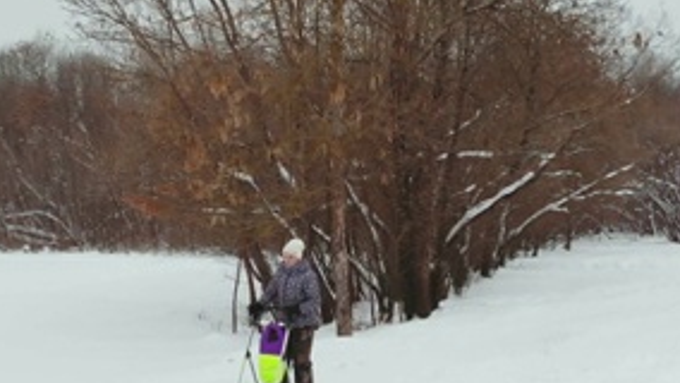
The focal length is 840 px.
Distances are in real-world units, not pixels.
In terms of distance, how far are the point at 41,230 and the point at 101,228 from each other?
446cm

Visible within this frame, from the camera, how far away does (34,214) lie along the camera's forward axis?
5730cm

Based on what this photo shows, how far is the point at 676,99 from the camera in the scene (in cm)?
6458

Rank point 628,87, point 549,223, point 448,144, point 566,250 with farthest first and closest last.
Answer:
point 566,250, point 549,223, point 628,87, point 448,144

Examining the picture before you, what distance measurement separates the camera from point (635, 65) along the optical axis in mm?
23184

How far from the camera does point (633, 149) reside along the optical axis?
103ft

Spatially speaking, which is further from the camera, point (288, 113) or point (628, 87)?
point (628, 87)

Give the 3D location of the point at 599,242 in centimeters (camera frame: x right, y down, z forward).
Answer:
(1913, 393, 6366)

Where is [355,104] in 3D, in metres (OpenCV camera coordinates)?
(0.28, -1.66, 16.45)

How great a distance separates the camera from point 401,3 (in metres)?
17.4

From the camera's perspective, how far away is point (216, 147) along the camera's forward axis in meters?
16.6

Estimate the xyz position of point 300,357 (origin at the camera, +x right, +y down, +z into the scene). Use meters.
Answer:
(-0.49, 2.06, 10.20)

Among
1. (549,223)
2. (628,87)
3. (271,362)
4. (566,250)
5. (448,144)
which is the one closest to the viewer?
(271,362)

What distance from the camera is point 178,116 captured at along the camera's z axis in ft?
57.7

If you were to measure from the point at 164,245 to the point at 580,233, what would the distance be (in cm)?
3496

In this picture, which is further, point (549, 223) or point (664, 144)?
point (664, 144)

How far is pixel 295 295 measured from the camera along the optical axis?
10.4 metres

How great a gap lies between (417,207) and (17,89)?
53178 millimetres

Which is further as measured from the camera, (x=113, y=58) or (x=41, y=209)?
(x=41, y=209)

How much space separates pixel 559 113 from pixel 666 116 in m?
25.2

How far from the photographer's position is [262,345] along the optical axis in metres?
9.92

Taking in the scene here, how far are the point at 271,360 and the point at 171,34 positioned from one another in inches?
409

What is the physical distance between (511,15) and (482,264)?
549 inches
